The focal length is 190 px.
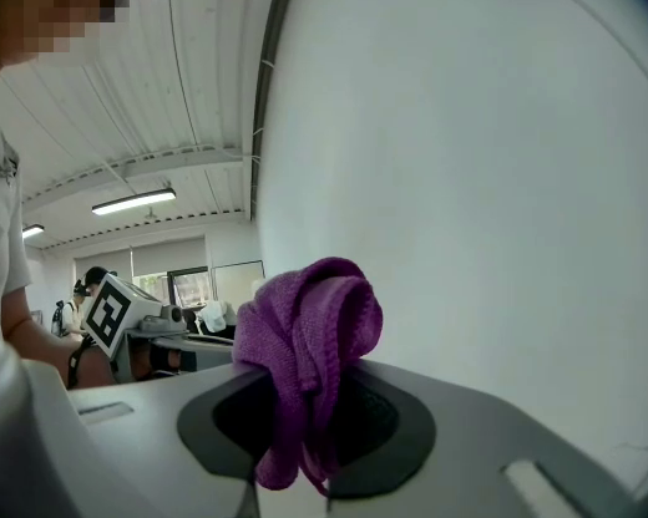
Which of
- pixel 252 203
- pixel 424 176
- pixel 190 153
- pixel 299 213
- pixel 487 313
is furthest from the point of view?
pixel 252 203

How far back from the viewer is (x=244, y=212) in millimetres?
4307

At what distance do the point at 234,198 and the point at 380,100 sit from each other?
388.2 centimetres

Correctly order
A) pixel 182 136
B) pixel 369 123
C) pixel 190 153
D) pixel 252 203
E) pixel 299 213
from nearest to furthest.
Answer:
pixel 369 123 < pixel 299 213 < pixel 182 136 < pixel 190 153 < pixel 252 203

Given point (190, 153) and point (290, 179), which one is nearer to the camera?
point (290, 179)

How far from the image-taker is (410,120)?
26.4 cm

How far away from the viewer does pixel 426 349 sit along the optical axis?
0.299m

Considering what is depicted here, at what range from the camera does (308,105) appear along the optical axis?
24.40 inches

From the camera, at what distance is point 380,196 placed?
368 mm

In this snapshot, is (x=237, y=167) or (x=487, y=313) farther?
(x=237, y=167)

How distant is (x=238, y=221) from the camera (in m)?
4.290

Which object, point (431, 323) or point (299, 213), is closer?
point (431, 323)

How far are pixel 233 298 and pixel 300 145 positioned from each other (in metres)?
3.678

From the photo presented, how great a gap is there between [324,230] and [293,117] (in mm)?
635

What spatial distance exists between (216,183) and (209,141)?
1.077m

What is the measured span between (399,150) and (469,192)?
0.153 m

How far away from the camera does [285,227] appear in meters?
1.237

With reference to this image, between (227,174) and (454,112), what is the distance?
3237mm

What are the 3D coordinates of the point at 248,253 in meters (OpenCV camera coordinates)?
(-1.750, -0.135, 4.179)

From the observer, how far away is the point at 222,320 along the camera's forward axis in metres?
2.169

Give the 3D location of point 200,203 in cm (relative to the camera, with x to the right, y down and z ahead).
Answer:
(-251.7, -114.6, 333.5)

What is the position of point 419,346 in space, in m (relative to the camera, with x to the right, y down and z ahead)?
(0.181, 0.165, 0.315)

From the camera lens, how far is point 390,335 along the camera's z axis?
1.280 feet
